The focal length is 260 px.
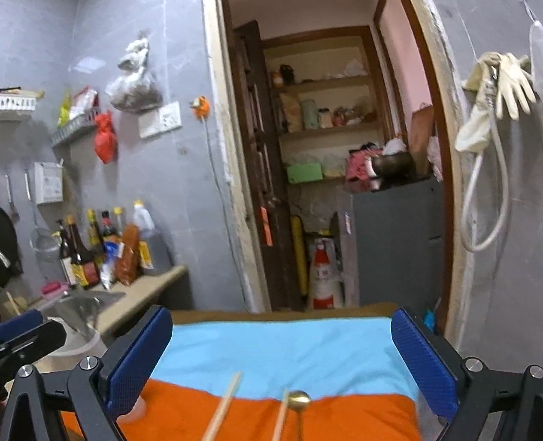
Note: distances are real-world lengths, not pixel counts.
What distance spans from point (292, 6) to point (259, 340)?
228.4cm

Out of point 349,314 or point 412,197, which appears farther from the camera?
point 412,197

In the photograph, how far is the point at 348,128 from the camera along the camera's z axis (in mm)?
1909

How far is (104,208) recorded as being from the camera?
921 millimetres

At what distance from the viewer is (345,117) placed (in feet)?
6.215

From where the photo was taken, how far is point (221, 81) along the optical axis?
29.29 inches

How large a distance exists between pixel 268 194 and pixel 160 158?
0.874m

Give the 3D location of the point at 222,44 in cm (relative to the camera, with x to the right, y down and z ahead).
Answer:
(-16.6, -58.5, 72.4)

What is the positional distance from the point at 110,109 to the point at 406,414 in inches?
47.12

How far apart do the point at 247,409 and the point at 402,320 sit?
27.0 centimetres

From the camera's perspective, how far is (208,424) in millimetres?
241

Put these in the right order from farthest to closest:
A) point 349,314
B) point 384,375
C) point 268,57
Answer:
point 268,57 → point 349,314 → point 384,375

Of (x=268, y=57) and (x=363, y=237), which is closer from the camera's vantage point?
(x=363, y=237)

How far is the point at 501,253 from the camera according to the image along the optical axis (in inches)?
23.50

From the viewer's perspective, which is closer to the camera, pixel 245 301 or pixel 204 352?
pixel 204 352

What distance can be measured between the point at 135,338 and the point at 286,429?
24.8cm

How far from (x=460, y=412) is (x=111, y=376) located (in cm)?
10.2

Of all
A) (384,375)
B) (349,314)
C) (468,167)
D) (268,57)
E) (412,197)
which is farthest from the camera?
(268,57)

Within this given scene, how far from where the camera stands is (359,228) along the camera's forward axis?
1088 mm

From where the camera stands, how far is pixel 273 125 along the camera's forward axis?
1.575 m

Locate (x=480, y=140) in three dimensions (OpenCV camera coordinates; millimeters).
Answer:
(538, -216, 503)

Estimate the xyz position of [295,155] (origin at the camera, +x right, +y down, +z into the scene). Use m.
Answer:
(0.191, -0.525, 2.073)

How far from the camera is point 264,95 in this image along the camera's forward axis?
1501 millimetres
